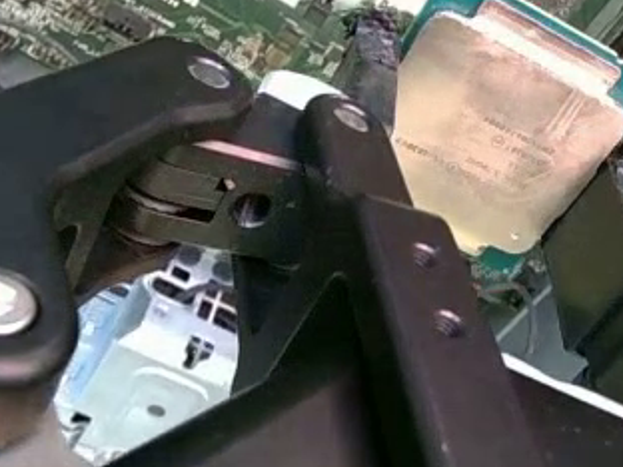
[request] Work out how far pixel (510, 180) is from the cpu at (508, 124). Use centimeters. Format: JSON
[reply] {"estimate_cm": 1.2}
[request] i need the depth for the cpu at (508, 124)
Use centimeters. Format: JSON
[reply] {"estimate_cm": 13.8}
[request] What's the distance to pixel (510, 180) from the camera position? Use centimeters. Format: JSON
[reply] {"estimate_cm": 14.5}
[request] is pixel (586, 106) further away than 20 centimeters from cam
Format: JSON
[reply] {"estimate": false}
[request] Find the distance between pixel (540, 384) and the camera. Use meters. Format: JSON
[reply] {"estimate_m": 0.087}
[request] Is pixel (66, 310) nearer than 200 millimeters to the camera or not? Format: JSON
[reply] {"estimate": true}
